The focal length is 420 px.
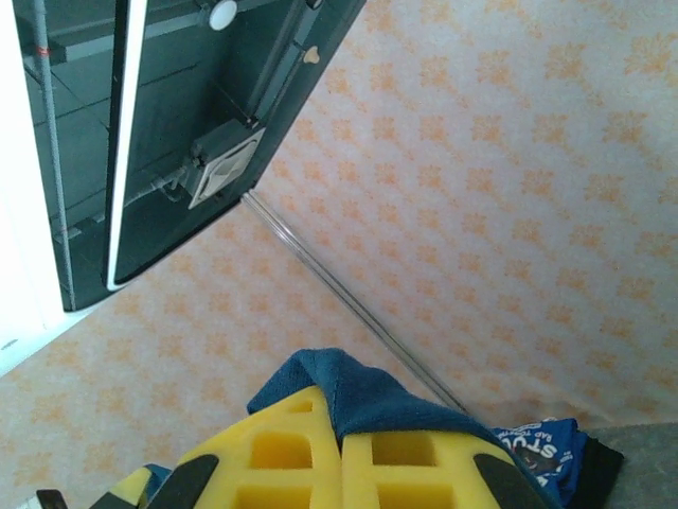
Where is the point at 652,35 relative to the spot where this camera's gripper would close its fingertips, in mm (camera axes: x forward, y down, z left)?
(401, -294, -371)

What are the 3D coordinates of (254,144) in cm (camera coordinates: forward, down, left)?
(471.0, -120.9, 100.9)

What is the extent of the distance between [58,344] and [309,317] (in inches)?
20.39

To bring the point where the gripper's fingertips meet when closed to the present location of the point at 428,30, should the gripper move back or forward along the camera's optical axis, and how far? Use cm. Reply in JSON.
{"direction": "forward", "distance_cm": 53.2}

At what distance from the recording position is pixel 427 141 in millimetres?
735

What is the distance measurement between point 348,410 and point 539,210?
710 millimetres

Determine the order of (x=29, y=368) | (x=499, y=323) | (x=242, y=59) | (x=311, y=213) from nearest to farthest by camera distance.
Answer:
(x=29, y=368), (x=499, y=323), (x=311, y=213), (x=242, y=59)

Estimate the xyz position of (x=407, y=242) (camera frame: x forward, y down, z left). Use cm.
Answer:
(89.9, -1.9, -13.8)

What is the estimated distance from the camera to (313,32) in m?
3.802

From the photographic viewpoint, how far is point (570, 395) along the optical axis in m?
0.897

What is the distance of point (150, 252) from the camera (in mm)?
4360

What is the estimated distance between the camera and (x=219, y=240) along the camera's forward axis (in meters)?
0.995

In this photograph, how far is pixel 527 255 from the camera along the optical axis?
76.0 cm

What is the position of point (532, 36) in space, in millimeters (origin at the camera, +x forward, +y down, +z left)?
(559, -292, -258)

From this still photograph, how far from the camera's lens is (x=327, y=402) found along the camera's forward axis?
82 mm

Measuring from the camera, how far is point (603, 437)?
85.7cm

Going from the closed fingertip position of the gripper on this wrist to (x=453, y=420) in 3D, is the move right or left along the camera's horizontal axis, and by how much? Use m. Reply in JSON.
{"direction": "right", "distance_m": 0.019}

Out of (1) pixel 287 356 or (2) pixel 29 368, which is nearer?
(2) pixel 29 368

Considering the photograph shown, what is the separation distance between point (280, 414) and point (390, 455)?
0.069ft

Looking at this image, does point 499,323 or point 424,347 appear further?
point 424,347

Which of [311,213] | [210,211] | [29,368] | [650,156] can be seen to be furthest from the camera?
[210,211]

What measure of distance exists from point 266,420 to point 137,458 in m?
0.831

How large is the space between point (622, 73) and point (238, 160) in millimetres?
4458

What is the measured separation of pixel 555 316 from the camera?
2.638 feet

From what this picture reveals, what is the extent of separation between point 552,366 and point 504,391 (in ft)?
0.558

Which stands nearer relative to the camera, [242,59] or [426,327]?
[426,327]

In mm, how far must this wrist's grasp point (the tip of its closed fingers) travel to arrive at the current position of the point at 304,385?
11
